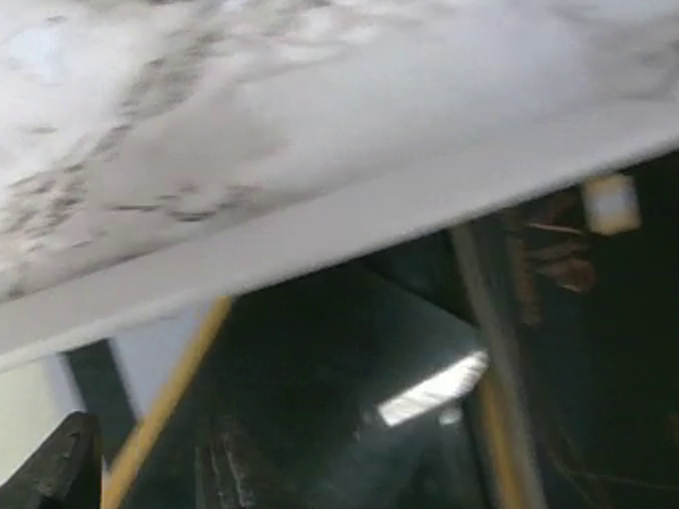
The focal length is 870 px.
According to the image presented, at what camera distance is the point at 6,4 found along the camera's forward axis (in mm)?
200

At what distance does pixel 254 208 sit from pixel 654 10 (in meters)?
0.099

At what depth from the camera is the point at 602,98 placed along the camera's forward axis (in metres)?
0.213

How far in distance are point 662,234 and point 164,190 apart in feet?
0.371

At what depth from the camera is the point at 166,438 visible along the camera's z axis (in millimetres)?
192

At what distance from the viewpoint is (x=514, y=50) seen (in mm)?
210

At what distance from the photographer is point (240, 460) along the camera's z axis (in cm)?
11.4

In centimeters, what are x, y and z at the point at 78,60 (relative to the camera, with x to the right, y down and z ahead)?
(-6.2, -4.6, 20.4)

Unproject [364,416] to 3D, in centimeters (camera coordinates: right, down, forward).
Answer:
(0.5, 3.7, 19.8)

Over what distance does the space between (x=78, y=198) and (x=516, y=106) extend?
0.106 metres

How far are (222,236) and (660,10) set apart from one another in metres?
0.109

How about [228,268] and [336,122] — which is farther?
[336,122]

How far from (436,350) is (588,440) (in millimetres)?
40

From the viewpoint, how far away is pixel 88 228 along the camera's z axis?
0.211 m

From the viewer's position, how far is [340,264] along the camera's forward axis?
19.3 cm

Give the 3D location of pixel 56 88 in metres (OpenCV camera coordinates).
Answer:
(-0.068, -0.040, 0.204)

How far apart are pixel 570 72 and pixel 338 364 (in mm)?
85

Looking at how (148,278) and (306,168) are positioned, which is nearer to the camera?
(148,278)

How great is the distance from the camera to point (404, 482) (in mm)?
201

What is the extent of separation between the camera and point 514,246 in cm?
19.7
